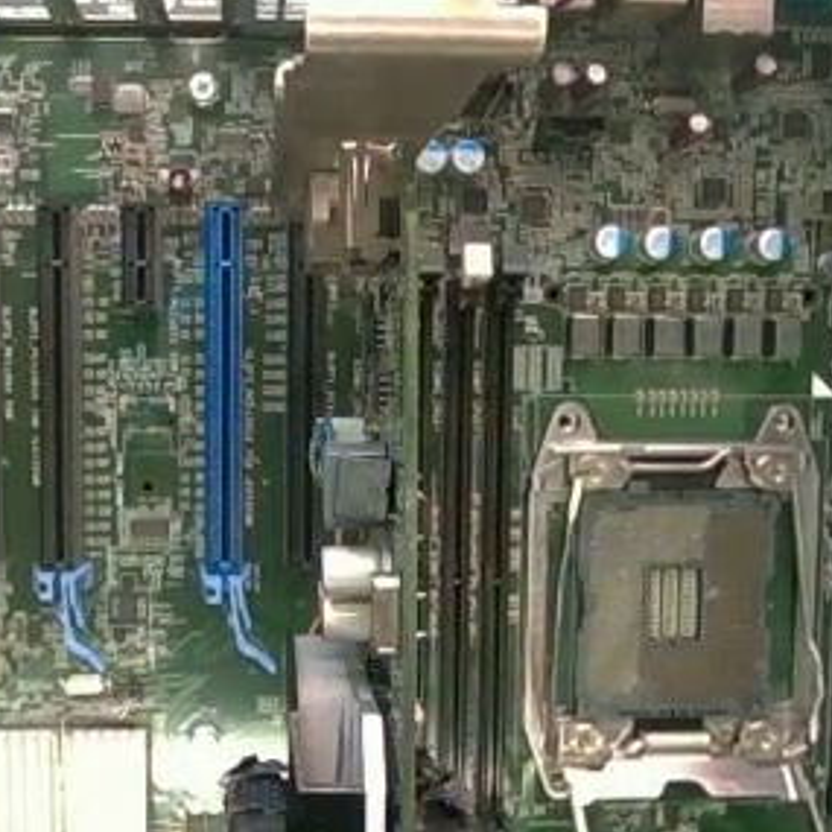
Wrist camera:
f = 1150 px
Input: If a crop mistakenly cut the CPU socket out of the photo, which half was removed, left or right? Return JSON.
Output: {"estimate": "right"}
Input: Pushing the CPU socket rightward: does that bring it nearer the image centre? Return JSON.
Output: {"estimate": "no"}
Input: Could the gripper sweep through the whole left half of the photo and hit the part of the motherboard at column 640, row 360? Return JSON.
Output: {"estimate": "no"}
